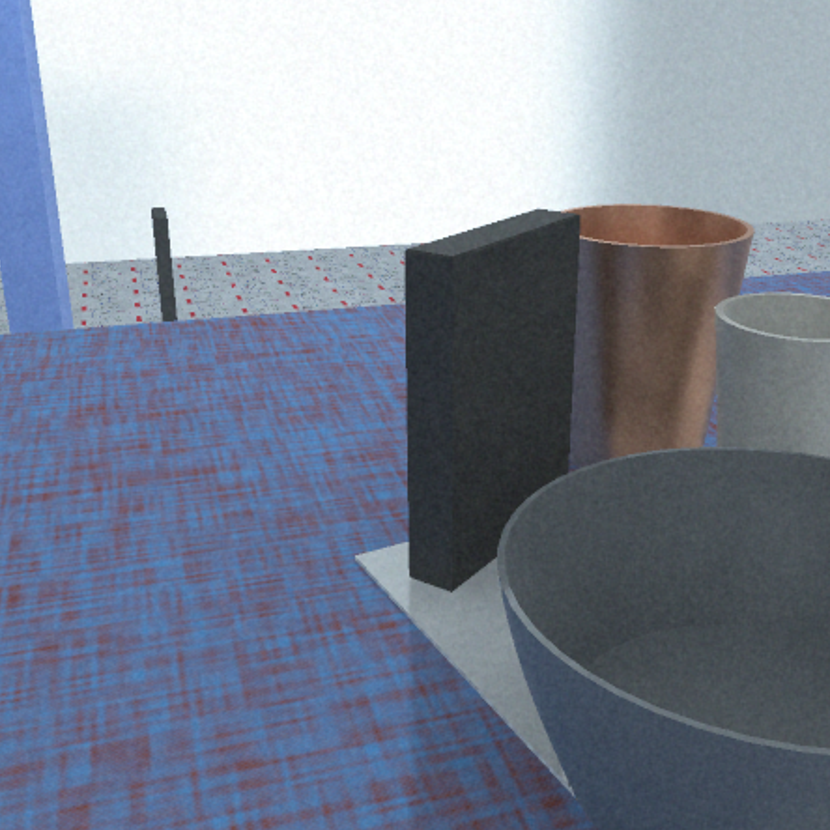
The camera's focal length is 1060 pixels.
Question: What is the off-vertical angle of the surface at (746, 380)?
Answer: 6°.

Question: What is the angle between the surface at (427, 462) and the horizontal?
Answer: 90°.

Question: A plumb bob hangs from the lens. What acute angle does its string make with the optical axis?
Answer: 68°.

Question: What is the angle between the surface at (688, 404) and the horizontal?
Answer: 83°.

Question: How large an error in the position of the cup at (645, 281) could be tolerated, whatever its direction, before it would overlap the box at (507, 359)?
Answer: 18 mm.

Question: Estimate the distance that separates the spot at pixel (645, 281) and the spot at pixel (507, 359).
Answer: 81 mm.

